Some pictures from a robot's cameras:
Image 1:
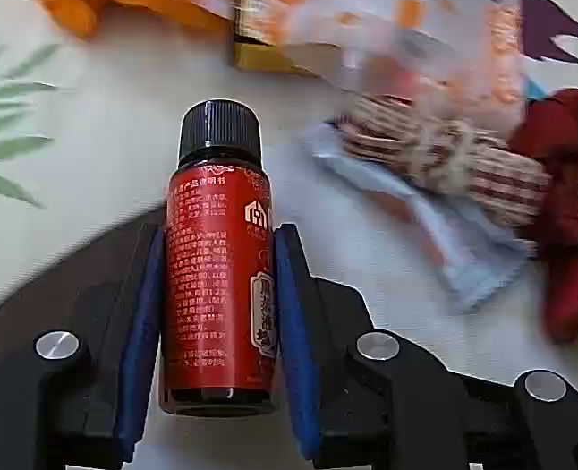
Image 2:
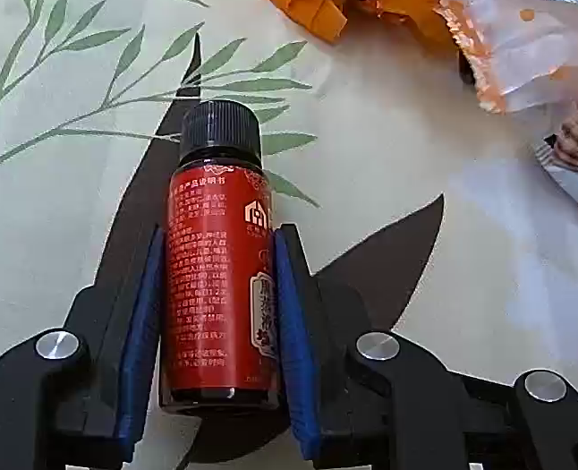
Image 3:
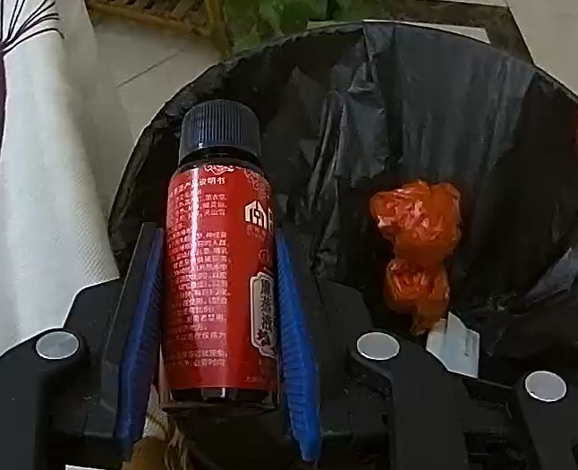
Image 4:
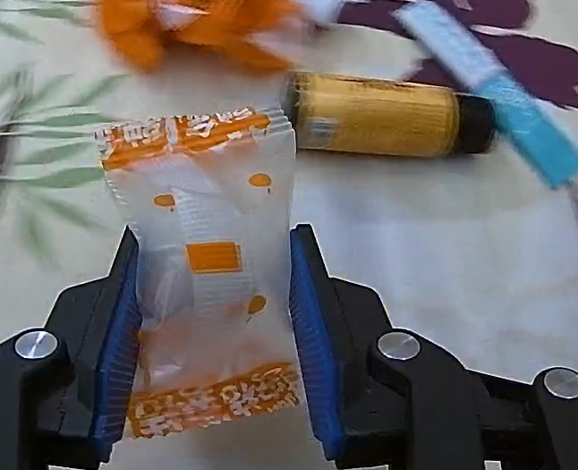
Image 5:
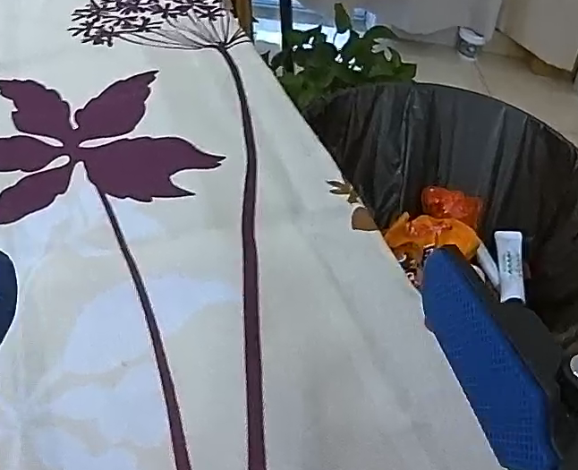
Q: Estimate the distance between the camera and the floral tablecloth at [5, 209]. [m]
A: 0.211
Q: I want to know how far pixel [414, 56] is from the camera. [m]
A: 1.670
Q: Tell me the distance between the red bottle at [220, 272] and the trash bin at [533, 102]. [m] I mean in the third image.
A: 0.255
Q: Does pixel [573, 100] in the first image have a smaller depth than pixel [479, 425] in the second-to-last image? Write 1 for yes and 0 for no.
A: 0
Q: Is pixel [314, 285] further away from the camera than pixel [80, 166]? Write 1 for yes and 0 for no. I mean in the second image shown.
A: 0
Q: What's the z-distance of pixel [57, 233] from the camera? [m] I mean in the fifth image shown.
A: 0.208
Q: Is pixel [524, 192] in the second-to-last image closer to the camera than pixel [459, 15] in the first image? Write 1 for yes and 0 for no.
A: 0
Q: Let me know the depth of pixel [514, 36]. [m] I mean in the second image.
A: 0.144
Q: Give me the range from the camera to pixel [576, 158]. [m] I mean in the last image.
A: 0.408
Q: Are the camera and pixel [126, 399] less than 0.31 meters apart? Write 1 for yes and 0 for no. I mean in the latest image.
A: 1
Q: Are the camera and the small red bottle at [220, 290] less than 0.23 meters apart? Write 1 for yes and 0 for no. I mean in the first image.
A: 1
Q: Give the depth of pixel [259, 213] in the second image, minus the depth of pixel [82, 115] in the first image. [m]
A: -0.033
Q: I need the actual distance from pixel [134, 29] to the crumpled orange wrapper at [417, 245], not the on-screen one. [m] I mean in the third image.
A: 0.943
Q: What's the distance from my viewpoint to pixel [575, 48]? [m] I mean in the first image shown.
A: 0.193
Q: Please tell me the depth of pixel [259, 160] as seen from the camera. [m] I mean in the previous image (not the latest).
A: 0.124
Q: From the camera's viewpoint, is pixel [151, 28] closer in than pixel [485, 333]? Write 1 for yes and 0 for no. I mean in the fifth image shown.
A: 0
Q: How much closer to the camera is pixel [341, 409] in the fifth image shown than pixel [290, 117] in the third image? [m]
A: 0.142
